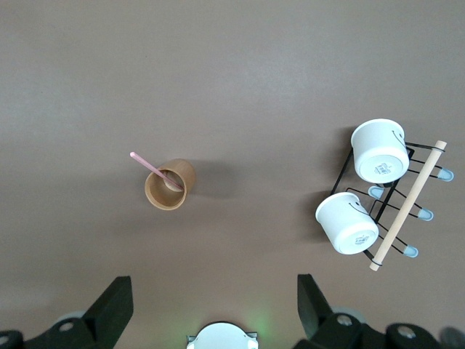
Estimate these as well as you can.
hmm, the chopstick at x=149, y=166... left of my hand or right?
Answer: left
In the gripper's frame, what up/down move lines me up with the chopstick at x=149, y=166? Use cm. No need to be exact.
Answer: up by 4 cm
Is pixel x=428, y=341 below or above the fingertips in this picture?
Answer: below
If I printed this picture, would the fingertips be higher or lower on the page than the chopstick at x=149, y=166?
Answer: lower
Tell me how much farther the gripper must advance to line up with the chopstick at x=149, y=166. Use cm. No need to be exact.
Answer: 33 cm
